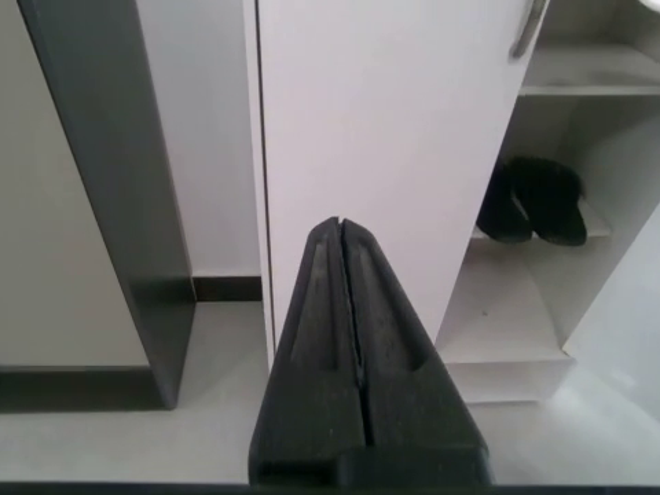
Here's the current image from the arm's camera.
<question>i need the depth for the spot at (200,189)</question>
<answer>78.1 cm</answer>
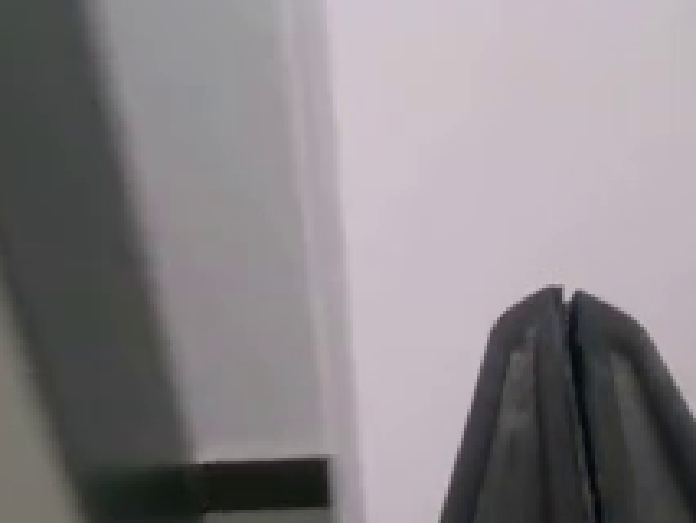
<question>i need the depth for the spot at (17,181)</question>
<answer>64.5 cm</answer>
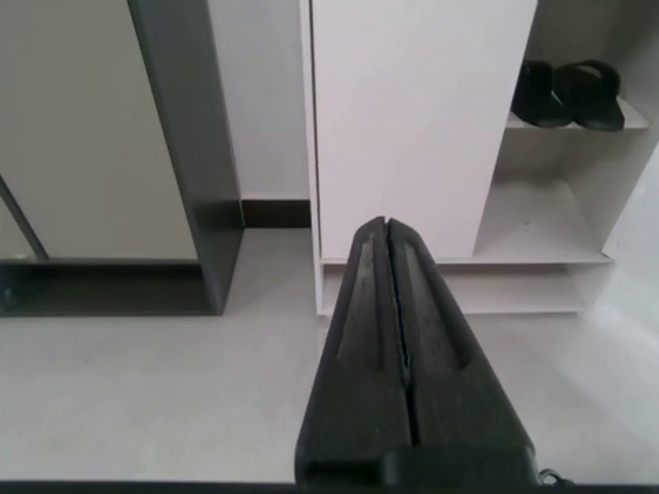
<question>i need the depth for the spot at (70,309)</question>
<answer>80.3 cm</answer>
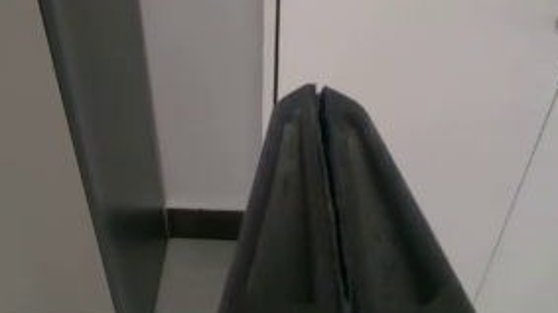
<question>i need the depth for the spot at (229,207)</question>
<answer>107.7 cm</answer>
